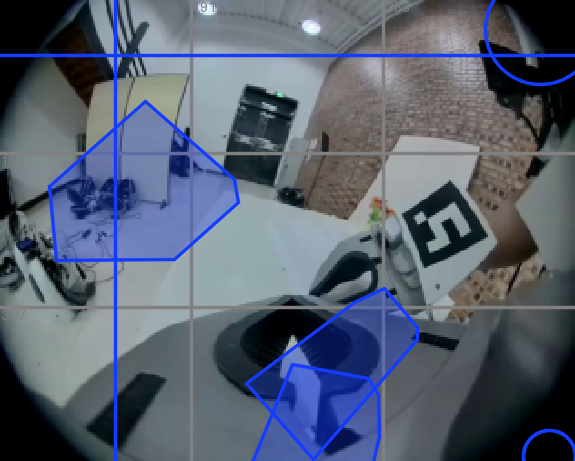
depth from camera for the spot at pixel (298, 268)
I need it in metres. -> Seen from the camera, the spot at pixel (298, 268) lies at a depth of 0.25 m.
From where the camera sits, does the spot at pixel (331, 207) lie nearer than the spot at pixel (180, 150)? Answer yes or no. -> yes
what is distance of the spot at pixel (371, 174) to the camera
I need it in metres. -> The estimated depth of the spot at pixel (371, 174) from the camera is 1.61 m.
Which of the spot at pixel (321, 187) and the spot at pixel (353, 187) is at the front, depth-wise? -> Weighing the spot at pixel (321, 187) against the spot at pixel (353, 187) for camera distance, the nearer is the spot at pixel (353, 187).
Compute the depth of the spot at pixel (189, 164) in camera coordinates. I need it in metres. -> Seen from the camera, the spot at pixel (189, 164) lies at a depth of 3.56 m.
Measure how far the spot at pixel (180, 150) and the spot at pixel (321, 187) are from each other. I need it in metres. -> In the real scene, the spot at pixel (180, 150) and the spot at pixel (321, 187) are separated by 4.12 m, point to point.
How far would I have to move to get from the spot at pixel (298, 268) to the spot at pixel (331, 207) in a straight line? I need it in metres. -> The vector from the spot at pixel (298, 268) to the spot at pixel (331, 207) has a length of 2.27 m.
